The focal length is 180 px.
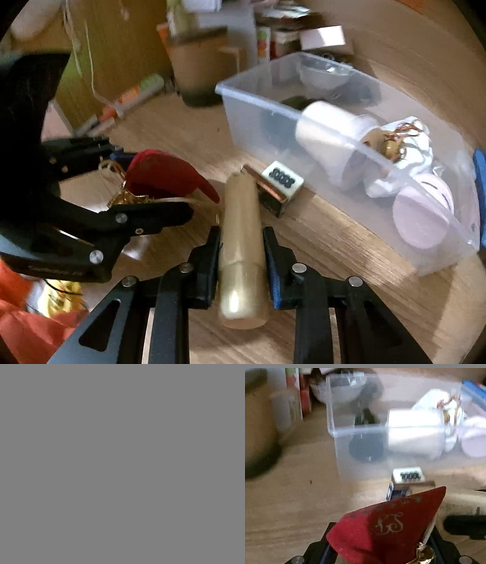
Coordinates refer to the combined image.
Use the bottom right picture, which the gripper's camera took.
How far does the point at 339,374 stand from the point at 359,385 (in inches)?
1.51

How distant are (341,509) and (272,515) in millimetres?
76

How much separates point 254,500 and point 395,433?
0.17 meters

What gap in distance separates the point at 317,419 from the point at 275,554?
0.23m

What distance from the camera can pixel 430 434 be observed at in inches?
6.73

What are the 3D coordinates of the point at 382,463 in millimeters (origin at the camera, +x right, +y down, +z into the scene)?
(18, -3, 191)

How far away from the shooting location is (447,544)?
8.6 centimetres

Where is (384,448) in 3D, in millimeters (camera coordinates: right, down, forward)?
(18, -17, 174)

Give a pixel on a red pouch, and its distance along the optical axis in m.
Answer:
(388, 528), 0.090 m

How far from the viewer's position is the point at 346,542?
90 mm

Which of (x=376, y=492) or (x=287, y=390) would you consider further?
(x=287, y=390)

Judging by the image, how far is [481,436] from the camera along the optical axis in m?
0.19

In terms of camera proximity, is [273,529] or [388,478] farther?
[388,478]

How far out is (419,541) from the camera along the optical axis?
0.291 ft

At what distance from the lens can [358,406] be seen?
30.8 cm

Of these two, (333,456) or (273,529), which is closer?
(273,529)

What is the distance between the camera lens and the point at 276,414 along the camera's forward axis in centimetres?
24.8

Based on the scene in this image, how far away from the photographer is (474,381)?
0.41 metres
